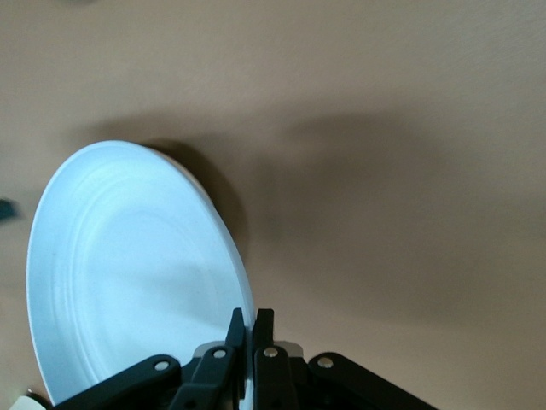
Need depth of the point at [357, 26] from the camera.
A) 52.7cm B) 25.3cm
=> B
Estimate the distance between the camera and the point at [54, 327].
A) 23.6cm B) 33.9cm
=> A
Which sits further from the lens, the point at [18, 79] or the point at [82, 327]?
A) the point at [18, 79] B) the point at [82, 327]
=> A
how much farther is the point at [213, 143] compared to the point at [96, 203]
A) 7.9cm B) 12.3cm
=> B
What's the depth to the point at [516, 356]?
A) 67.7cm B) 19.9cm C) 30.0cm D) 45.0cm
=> C
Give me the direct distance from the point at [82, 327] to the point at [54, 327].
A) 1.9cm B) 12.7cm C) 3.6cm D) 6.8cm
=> A
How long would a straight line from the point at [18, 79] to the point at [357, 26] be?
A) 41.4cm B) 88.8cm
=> A
